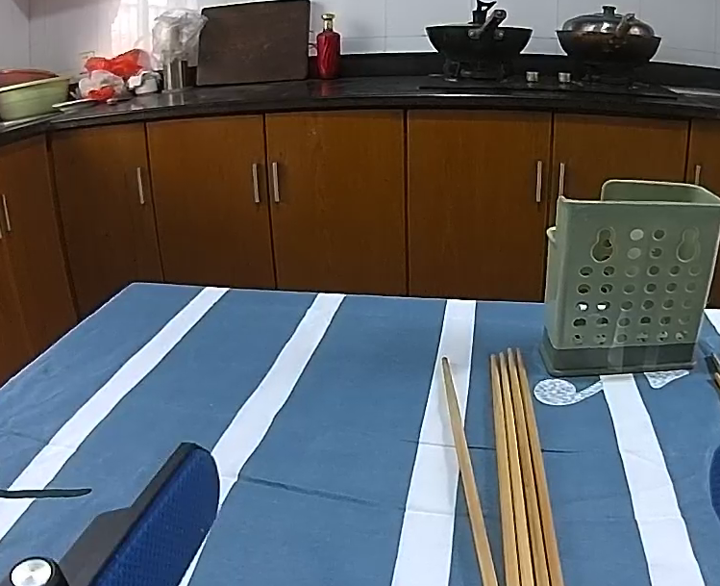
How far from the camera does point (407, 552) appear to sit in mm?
295

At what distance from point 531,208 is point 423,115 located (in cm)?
37.6

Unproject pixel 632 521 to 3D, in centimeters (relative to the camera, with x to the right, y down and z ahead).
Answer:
(15.0, 13.2, 29.4)

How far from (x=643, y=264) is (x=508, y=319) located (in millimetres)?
164

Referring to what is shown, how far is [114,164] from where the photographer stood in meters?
1.673

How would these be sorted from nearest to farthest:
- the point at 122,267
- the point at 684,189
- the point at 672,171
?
the point at 684,189, the point at 672,171, the point at 122,267

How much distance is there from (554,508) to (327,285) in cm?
141.5

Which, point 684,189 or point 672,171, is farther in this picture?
point 672,171

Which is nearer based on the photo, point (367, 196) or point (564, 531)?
point (564, 531)

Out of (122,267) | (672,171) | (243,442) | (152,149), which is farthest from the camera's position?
(122,267)

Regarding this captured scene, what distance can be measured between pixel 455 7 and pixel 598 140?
79.8cm

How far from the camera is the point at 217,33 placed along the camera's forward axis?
6.480ft

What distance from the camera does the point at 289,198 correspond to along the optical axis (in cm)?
162.1

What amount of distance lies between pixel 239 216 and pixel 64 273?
0.697 m

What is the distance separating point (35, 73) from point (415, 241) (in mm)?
1673

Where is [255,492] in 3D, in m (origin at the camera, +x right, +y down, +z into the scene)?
(-0.067, 0.120, 0.344)

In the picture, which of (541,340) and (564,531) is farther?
(541,340)

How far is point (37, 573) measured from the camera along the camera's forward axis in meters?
0.072

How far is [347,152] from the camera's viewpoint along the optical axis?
154.7cm

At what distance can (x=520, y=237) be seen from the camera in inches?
61.22

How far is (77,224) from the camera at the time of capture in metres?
1.776

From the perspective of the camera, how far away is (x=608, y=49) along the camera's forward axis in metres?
1.503

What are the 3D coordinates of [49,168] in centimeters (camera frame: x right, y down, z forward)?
(-102.7, -38.4, 171.7)
